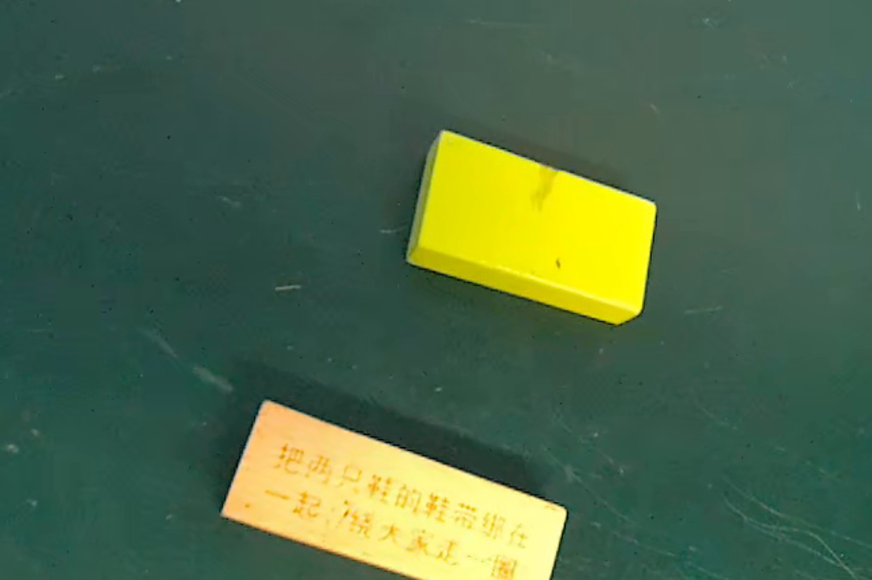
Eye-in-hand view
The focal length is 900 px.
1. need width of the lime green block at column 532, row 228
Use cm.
Side to side, the width of the lime green block at column 532, row 228 is about 3 cm.
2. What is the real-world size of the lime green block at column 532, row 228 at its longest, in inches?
The longest side of the lime green block at column 532, row 228 is approximately 2 in.
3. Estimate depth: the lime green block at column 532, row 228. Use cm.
The z-distance from the camera to the lime green block at column 532, row 228 is 22 cm.
